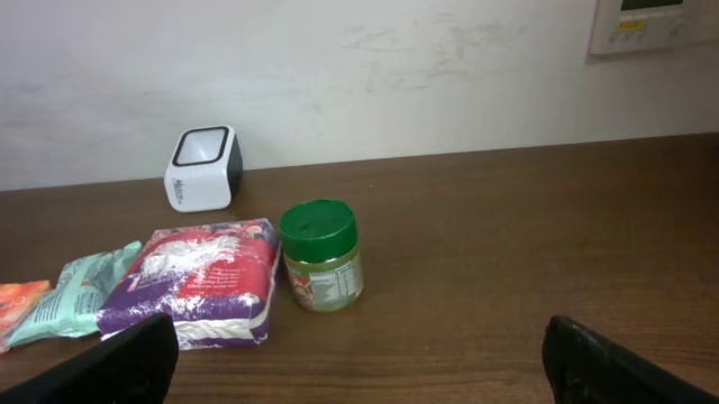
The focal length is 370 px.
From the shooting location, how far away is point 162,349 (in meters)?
0.089

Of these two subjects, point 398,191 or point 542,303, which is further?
point 398,191

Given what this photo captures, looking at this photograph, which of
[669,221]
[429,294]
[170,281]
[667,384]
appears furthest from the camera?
[669,221]

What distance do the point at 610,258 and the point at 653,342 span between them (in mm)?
103

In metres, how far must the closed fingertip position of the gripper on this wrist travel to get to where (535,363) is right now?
0.236

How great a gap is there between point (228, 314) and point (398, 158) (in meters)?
0.415

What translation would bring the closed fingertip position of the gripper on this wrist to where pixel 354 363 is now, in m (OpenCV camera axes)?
(-0.001, 0.093, 0.191)

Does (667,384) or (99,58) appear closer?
(667,384)

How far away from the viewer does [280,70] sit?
0.561m

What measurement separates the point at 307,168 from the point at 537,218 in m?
0.364

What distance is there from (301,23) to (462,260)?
402mm

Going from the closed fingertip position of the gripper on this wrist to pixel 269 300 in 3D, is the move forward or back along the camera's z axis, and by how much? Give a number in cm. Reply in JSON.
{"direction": "forward", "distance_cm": 21.4}

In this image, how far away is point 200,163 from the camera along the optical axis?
20.08 inches

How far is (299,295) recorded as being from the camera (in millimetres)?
331

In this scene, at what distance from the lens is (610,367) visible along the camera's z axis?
0.228 ft

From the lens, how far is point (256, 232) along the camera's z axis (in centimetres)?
35.9

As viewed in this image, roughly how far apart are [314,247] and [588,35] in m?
0.523

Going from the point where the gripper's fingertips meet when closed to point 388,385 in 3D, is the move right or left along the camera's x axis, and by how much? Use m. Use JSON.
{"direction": "right", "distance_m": 0.024}

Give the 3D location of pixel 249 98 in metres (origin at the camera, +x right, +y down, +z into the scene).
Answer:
(-0.170, -0.165, 0.583)

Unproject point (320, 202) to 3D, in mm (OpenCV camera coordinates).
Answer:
(-33, 2, 337)

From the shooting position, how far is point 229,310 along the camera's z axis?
0.284 m

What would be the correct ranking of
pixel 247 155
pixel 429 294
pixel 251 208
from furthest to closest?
pixel 247 155 → pixel 251 208 → pixel 429 294

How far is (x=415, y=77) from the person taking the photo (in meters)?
0.564

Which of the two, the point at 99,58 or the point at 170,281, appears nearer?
the point at 170,281

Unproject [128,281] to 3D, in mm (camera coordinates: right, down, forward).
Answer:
(-196, 69, 311)

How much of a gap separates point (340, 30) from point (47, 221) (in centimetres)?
52.8

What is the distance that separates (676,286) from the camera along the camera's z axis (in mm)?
320
